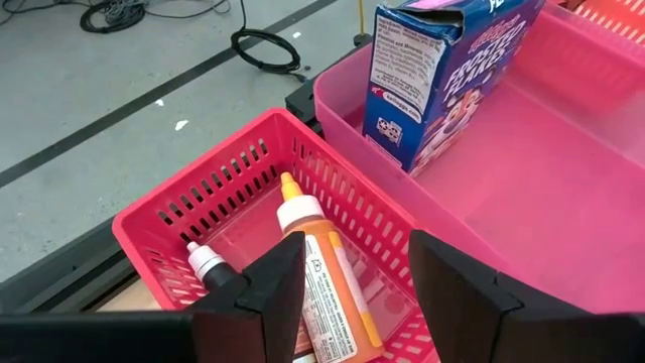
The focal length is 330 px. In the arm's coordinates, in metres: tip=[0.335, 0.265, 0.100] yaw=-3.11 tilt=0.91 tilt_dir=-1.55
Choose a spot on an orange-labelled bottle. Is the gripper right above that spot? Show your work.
Orange-labelled bottle: at (329, 287)
Going straight down, the gripper lands at: (344, 291)
Offset right in the image ≈ -0.008 m
Offset up in the image ≈ 0.001 m
Image right, in the arm's axes = (cos(yaw), sin(yaw)) = (cos(-3.11), sin(-3.11)) = (-1.000, -0.032)
Image up, in the arm's axes = (-sin(yaw), cos(yaw)) = (0.032, -1.000)
Move = offset right × image right + offset up × image up = -0.008 × (-1.000, -0.032) + 0.001 × (0.032, -1.000) = (0.008, -0.001) m
New position = tip + move = (0.335, 0.265) + (0.008, -0.001) = (0.343, 0.264) m
Length of the move = √(0.008² + (-0.001)²) = 0.008 m
Lined up (within 0.02 m)? 0.008 < 0.02, so yes
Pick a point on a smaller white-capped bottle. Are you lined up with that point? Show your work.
Smaller white-capped bottle: at (207, 264)
Going straight down, the gripper lands at: (344, 291)
Offset right in the image ≈ -0.078 m
Offset up in the image ≈ 0.019 m
Image right, in the arm's axes = (cos(yaw), sin(yaw)) = (cos(-3.11), sin(-3.11)) = (-1.000, -0.032)
Image up, in the arm's axes = (-sin(yaw), cos(yaw)) = (0.032, -1.000)
Move = offset right × image right + offset up × image up = -0.078 × (-1.000, -0.032) + 0.019 × (0.032, -1.000) = (0.079, -0.017) m
New position = tip + move = (0.335, 0.265) + (0.079, -0.017) = (0.414, 0.248) m
Length of the move = √(0.079² + (-0.017)²) = 0.081 m
Lined up (within 0.02 m)? 0.081 ≥ 0.02, so no
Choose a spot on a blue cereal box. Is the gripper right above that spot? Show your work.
Blue cereal box: at (443, 70)
Going straight down, the gripper lands at: (344, 291)
Offset right in the image ≈ 0.041 m
Offset up in the image ≈ 0.075 m
Image right, in the arm's axes = (cos(yaw), sin(yaw)) = (cos(-3.11), sin(-3.11)) = (-1.000, -0.032)
Image up, in the arm's axes = (-sin(yaw), cos(yaw)) = (0.032, -1.000)
Move = offset right × image right + offset up × image up = 0.041 × (-1.000, -0.032) + 0.075 × (0.032, -1.000) = (-0.039, -0.076) m
New position = tip + move = (0.335, 0.265) + (-0.039, -0.076) = (0.296, 0.189) m
Length of the move = √((-0.039)² + (-0.076)²) = 0.085 m
Lined up (within 0.02 m)? 0.085 ≥ 0.02, so no
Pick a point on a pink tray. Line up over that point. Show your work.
Pink tray: at (564, 202)
Going straight down, the gripper lands at: (344, 291)
Offset right in the image ≈ 0.159 m
Offset up in the image ≈ 0.068 m
Image right, in the arm's axes = (cos(yaw), sin(yaw)) = (cos(-3.11), sin(-3.11)) = (-1.000, -0.032)
Image up, in the arm's axes = (-sin(yaw), cos(yaw)) = (0.032, -1.000)
Move = offset right × image right + offset up × image up = 0.159 × (-1.000, -0.032) + 0.068 × (0.032, -1.000) = (-0.157, -0.073) m
New position = tip + move = (0.335, 0.265) + (-0.157, -0.073) = (0.178, 0.192) m
Length of the move = √((-0.157)² + (-0.073)²) = 0.173 m
Lined up before moving (within 0.02 m)? 0.173 ≥ 0.02, so no
